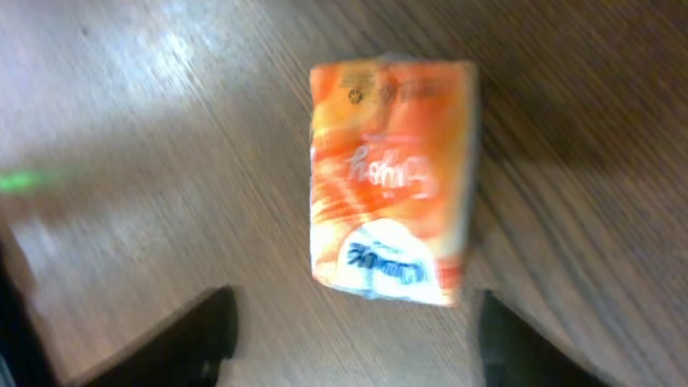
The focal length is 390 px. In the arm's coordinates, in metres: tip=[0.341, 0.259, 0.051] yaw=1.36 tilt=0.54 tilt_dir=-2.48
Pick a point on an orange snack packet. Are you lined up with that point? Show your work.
Orange snack packet: at (394, 106)
Going straight down, the gripper lands at: (389, 270)
Offset right in the image ≈ 0.001 m
Offset up in the image ≈ 0.051 m
Image right, in the arm's axes = (cos(yaw), sin(yaw)) = (cos(1.36), sin(1.36)) = (0.209, 0.978)
Image up, in the arm's axes = (-sin(yaw), cos(yaw)) = (-0.978, 0.209)
Move = offset right × image right + offset up × image up = 0.001 × (0.209, 0.978) + 0.051 × (-0.978, 0.209) = (-0.050, 0.012) m
Target = tip + move = (0.341, 0.259) + (-0.050, 0.012) = (0.291, 0.271) m
Distance to move = √((-0.050)² + 0.012²) = 0.051 m
Lined up (within 0.02 m)? 0.051 ≥ 0.02, so no
